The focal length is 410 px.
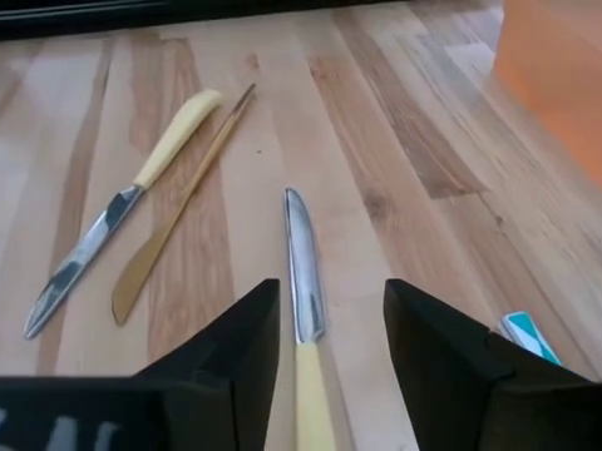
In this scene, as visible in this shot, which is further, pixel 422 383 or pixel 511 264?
pixel 511 264

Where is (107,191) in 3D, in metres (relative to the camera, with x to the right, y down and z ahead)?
(-0.129, -0.023, 0.268)

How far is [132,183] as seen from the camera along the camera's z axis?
10.70 inches

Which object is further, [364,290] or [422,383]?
[364,290]

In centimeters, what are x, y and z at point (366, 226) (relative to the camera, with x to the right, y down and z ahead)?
(4.1, 0.0, 25.4)

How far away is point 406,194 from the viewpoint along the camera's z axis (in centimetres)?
26.9

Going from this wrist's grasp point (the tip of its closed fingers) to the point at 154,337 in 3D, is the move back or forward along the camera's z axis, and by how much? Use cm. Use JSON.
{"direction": "forward", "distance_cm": 9.8}

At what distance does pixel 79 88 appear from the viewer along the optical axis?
0.35m

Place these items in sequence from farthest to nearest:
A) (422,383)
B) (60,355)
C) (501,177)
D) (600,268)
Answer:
(501,177) → (600,268) → (60,355) → (422,383)

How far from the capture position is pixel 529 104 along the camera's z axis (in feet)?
1.06

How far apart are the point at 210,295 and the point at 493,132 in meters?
0.24

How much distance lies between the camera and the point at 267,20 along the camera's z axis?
16.82 inches

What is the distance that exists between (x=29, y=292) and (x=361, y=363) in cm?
18.3

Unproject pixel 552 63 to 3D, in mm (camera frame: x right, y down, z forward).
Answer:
(178, -115, 290)

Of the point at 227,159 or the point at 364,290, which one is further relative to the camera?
the point at 227,159

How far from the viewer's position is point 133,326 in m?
0.21

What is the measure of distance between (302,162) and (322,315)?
118 mm

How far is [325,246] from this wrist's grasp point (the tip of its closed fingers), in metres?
0.14

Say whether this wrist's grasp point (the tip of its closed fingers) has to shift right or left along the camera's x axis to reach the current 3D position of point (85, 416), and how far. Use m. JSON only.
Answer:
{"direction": "left", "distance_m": 0.029}

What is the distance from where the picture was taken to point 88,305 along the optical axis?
0.22m

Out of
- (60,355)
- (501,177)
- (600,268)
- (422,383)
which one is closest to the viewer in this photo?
(422,383)

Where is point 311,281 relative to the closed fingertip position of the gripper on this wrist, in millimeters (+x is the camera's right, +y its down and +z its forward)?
(-4, 11, 113)

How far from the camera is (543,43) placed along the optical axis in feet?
0.96

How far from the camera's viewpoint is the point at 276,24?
0.42 meters

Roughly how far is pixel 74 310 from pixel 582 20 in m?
0.52

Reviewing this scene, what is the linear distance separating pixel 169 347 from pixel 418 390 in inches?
6.01

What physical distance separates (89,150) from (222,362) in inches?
11.14
